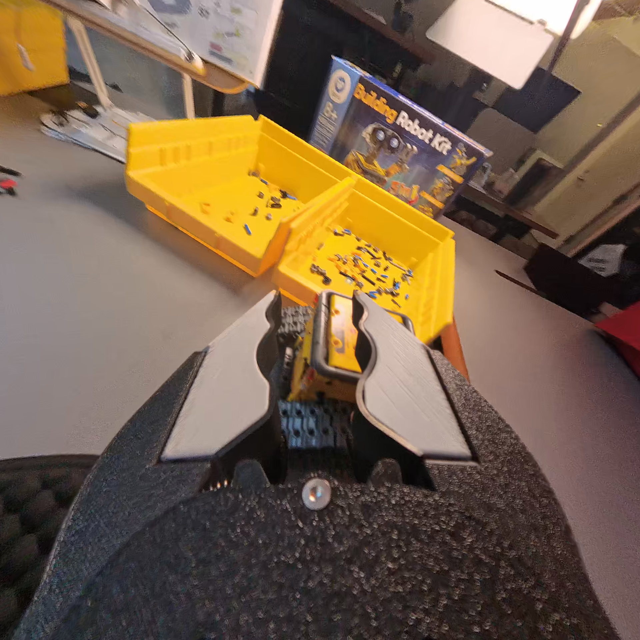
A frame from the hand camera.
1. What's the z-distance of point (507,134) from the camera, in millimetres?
approx. 1479 millimeters
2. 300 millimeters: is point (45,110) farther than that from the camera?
yes
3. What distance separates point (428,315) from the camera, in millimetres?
approx. 359 millimeters
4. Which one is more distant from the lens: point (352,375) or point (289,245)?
point (289,245)
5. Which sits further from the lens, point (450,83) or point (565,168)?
point (565,168)
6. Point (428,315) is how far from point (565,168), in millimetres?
approx. 4619 millimeters
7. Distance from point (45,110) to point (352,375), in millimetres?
approx. 649 millimeters
